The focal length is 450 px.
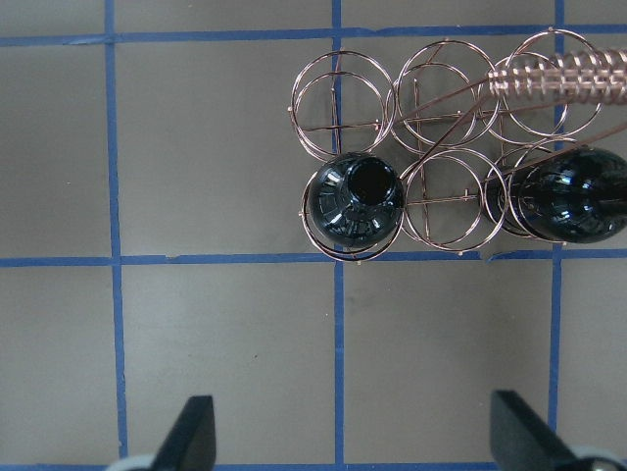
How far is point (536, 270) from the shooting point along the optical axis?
0.50 metres

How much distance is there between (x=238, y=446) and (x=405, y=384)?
0.20 metres

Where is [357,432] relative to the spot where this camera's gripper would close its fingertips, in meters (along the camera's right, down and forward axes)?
(0.032, 0.165, 0.350)

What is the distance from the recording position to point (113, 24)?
48.3 centimetres

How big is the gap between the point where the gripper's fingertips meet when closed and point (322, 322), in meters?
0.34

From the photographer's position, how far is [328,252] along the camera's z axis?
1.420ft

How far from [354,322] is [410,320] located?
6.3 cm

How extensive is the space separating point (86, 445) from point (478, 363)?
0.45 metres

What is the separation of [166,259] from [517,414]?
0.43 m

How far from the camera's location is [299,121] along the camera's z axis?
1.605 ft

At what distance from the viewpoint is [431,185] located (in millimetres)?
491

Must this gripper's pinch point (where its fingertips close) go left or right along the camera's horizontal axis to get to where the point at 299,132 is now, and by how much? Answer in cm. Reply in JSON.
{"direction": "left", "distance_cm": 3.1}

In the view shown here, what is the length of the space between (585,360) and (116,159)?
563mm

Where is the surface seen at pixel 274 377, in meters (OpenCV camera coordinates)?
(-0.050, 0.162, 0.507)

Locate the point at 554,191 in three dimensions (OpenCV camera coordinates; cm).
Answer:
(17.3, -3.0, 33.3)

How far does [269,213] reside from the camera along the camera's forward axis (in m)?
0.49

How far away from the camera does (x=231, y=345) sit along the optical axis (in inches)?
19.87

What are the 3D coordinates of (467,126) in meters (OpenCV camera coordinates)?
(0.159, -0.114, 0.486)

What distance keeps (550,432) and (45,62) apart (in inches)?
22.19

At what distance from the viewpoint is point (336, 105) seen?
48.7cm

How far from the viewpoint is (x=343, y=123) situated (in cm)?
48.8

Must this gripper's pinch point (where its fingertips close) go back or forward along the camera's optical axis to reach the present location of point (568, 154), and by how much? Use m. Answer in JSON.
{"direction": "forward", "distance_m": 0.179}
